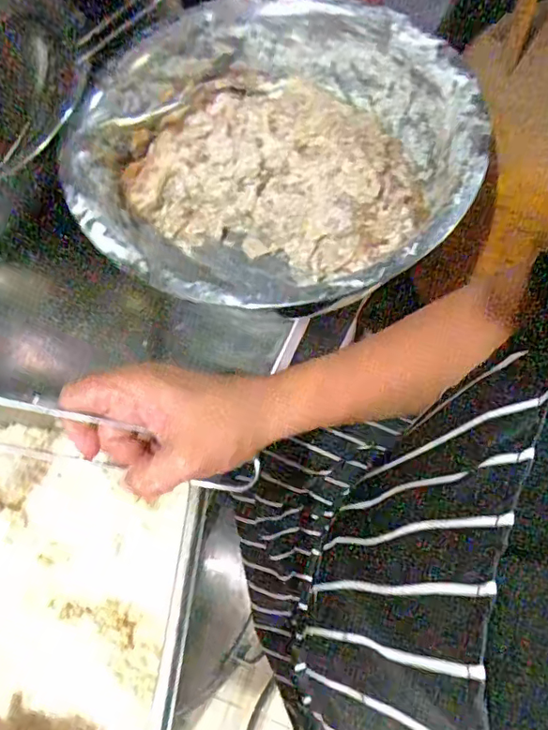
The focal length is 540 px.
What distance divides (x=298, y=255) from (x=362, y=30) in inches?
9.01

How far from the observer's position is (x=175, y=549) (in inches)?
15.26

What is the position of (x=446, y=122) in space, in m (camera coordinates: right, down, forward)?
(0.156, -0.219, 0.498)

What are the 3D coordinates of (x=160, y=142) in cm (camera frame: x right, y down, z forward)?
(-10.7, -21.2, 54.1)

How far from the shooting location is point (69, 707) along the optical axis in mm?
353

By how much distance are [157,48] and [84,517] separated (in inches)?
17.15

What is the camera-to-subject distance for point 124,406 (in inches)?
12.01

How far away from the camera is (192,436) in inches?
12.21

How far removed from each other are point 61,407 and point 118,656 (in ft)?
0.581

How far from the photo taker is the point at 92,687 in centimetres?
35.4

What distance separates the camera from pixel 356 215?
0.502 metres

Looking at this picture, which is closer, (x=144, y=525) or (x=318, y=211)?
(x=144, y=525)

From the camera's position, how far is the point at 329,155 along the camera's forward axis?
0.506 meters

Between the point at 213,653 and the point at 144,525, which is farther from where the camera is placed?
the point at 213,653

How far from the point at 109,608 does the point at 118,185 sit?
14.55 inches

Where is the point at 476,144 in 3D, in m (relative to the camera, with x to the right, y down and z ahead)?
(0.163, -0.177, 0.442)

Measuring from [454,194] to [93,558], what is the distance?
382 mm

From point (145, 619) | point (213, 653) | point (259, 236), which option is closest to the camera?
point (145, 619)

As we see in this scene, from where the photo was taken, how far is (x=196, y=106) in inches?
21.88

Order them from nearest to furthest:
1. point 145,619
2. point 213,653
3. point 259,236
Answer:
point 145,619 → point 259,236 → point 213,653

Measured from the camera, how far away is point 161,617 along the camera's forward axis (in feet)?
1.249

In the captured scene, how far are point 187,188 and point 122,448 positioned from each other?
31.2 cm
